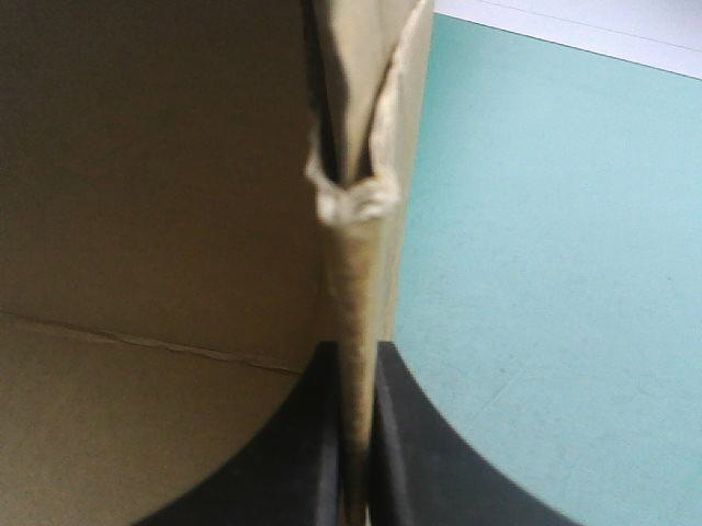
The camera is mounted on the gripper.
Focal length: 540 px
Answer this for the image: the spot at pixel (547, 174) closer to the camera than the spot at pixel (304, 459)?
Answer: no
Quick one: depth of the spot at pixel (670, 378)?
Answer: approx. 0.267 m
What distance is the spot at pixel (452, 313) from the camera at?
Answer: approx. 0.285 m
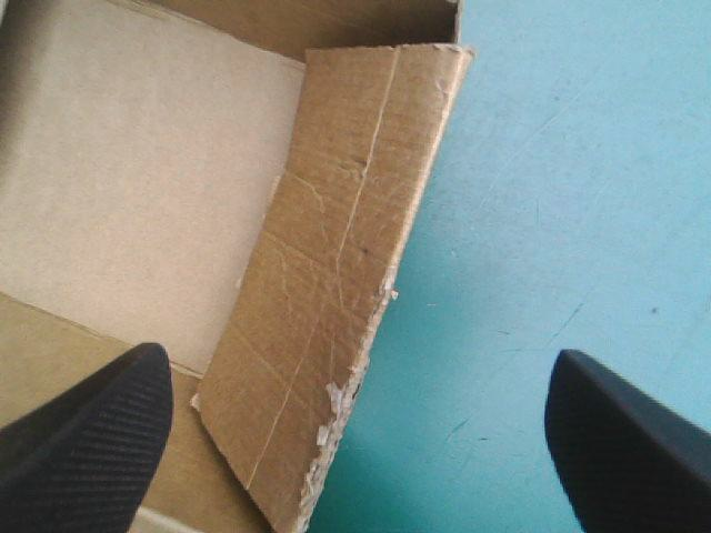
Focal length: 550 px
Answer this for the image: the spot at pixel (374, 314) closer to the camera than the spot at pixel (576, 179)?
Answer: yes
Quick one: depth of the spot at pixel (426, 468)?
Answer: approx. 0.290 m
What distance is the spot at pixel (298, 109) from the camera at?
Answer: approx. 0.265 m
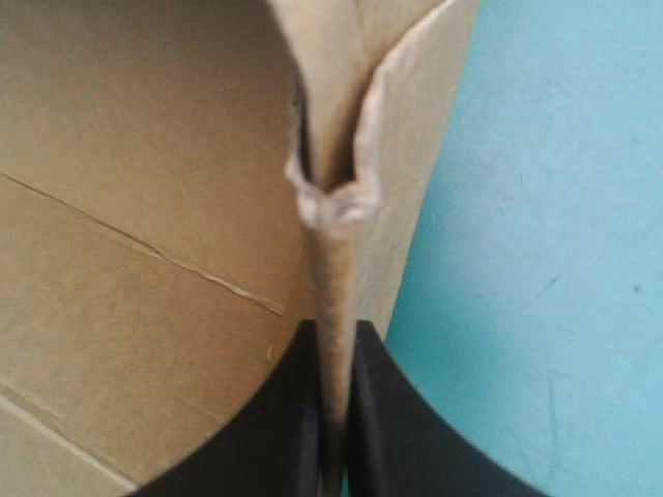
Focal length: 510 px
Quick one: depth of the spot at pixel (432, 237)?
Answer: approx. 0.272 m
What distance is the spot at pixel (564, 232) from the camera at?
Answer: approx. 0.258 m
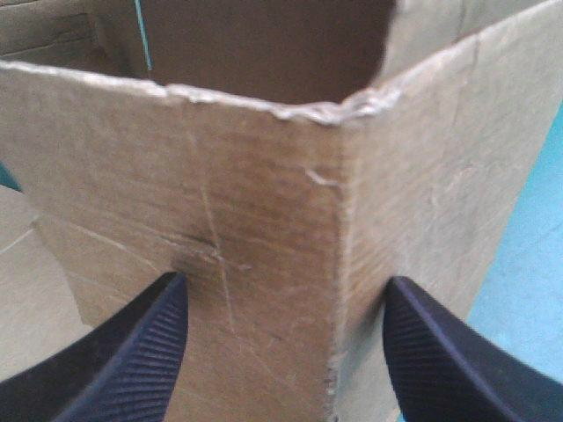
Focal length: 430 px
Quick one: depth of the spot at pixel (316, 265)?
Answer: approx. 0.095 m
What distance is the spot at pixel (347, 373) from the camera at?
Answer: approx. 0.120 m
